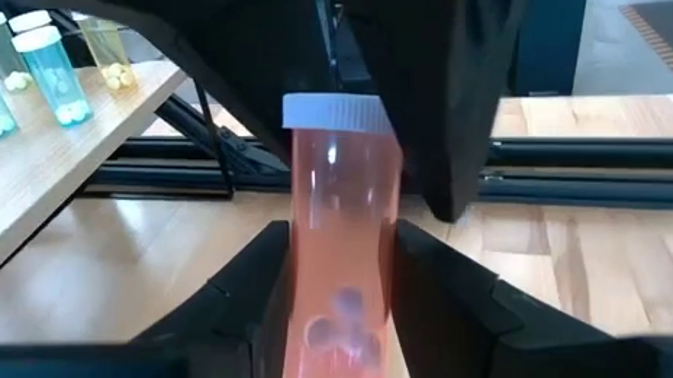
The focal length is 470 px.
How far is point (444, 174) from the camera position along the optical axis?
78 mm

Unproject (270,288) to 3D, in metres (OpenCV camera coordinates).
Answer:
(-0.010, 0.015, 0.071)

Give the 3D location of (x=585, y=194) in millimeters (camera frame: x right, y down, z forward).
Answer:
(197, 4, 387)

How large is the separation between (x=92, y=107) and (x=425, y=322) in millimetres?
314

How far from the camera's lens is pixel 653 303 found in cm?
31.2

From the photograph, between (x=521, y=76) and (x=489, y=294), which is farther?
(x=521, y=76)

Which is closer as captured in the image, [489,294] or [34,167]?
[489,294]

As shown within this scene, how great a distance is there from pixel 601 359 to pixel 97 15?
3.47 inches

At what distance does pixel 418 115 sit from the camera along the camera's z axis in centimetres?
6.8

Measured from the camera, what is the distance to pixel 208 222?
1.430 ft

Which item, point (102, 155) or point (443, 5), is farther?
point (102, 155)

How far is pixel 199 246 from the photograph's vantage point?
1.342 feet

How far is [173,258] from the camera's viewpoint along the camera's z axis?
0.40 metres

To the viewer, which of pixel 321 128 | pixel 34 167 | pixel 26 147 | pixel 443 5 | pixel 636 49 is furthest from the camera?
pixel 636 49

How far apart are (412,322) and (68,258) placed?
0.42 metres

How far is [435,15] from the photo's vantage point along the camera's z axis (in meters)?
0.06

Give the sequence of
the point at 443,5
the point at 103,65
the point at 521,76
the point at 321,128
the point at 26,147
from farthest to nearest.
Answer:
the point at 521,76 → the point at 103,65 → the point at 26,147 → the point at 321,128 → the point at 443,5

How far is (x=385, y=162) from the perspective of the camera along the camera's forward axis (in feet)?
0.29

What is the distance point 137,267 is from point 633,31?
2.99m

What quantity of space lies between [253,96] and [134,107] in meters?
0.25

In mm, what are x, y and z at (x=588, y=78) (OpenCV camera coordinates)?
(1180, -522, 2258)

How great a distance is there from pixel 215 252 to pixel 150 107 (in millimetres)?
137

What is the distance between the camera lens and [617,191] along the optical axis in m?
0.38
